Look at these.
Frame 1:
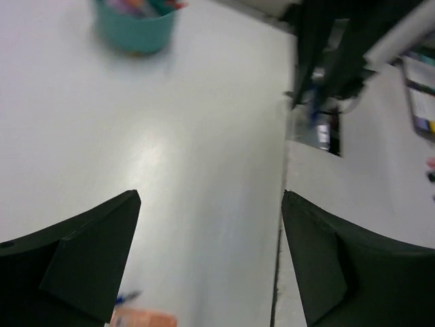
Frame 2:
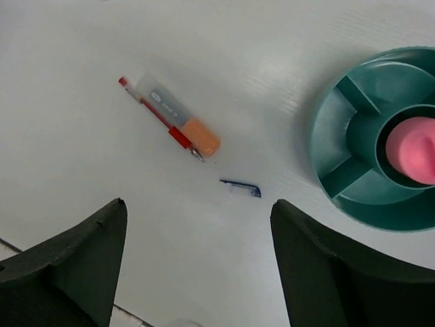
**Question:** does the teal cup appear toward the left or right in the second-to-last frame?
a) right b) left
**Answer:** b) left

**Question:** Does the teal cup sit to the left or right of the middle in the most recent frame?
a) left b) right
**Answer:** b) right

